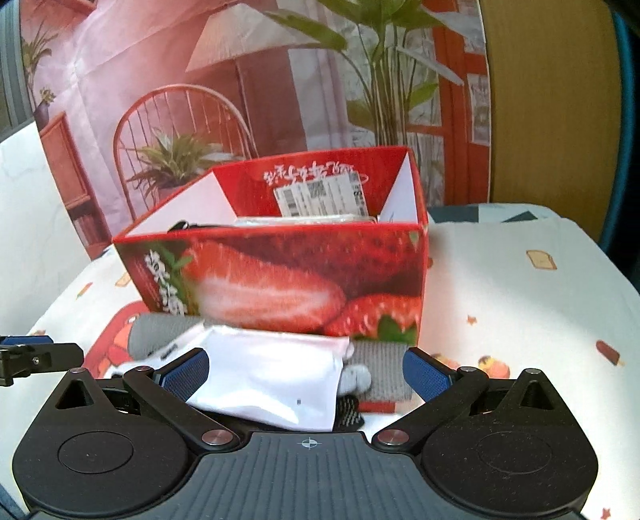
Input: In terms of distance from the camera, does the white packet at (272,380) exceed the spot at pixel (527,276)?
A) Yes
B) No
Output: B)
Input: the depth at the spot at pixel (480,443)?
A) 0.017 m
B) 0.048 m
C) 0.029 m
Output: B)
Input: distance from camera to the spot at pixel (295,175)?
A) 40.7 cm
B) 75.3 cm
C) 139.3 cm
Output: A)
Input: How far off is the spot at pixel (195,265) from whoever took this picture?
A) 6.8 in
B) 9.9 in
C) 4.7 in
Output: B)
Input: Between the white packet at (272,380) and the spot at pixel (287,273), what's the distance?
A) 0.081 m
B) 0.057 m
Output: A)
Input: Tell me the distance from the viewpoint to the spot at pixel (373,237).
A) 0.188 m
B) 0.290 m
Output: A)
